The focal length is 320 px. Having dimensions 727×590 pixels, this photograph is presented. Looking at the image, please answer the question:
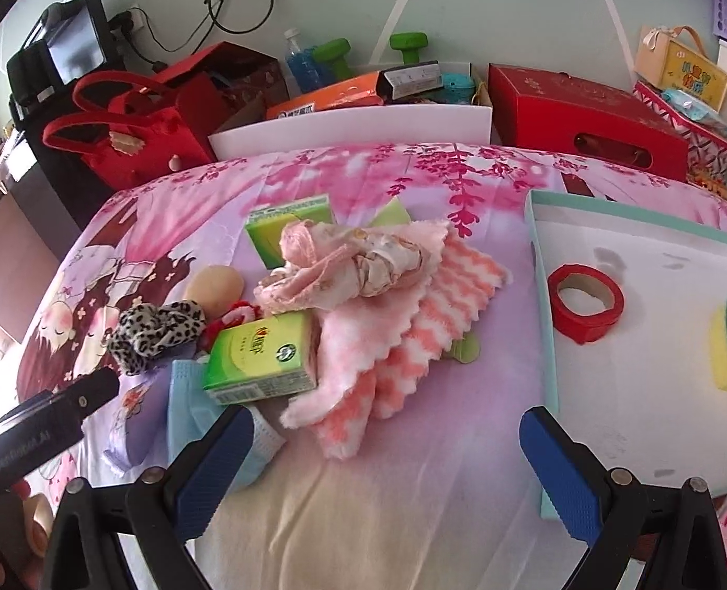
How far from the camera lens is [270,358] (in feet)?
0.508

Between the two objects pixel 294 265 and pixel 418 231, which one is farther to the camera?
pixel 418 231

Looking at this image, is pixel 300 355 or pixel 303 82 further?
pixel 303 82

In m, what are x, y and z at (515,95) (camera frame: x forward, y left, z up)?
(0.344, -0.202, 0.279)

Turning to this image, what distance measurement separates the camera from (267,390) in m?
0.157

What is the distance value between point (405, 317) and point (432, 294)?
0.076ft

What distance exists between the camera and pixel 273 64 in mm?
555

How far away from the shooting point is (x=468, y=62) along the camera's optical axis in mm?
506

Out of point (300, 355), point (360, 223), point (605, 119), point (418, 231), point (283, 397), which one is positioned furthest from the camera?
point (605, 119)

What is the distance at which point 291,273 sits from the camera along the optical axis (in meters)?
0.159

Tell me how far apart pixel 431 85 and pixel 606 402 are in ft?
1.568

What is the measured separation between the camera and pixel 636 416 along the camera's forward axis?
128mm

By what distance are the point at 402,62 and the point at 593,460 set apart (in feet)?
2.346

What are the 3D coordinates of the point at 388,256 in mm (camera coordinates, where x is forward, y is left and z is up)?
(164, -13, 20)

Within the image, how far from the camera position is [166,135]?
0.394m

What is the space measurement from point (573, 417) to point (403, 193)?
0.755 ft

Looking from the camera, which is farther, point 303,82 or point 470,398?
point 303,82

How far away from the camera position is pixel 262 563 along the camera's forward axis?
119 mm

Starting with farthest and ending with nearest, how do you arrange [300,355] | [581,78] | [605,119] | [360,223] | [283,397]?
[581,78], [605,119], [360,223], [283,397], [300,355]

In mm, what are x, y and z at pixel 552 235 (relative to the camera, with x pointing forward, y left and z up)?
(227, -153, 50)

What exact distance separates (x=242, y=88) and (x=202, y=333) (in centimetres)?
51.6

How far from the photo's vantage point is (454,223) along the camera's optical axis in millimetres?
250

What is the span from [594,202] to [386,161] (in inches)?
8.45
